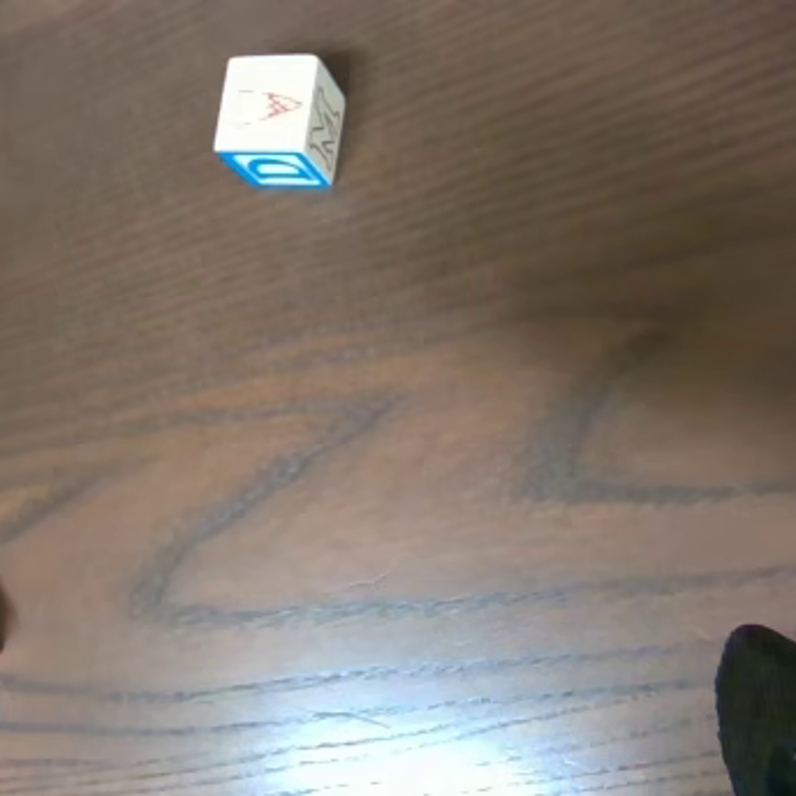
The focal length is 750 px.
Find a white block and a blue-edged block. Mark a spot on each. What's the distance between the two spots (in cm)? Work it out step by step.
White block: pixel (281, 126), depth ≈ 22.3 cm
Blue-edged block: pixel (274, 170), depth ≈ 23.7 cm
Difference across the image ≈ 0.9 cm
Depth difference = 23.7 − 22.3 = 1.4 cm
Straight-line distance = √(difference across the image² + depth difference²) = √(0.9² + 1.4²) = 1.7 cm
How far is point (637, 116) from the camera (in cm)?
21.7
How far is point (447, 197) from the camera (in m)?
0.23
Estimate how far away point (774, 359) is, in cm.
20.1
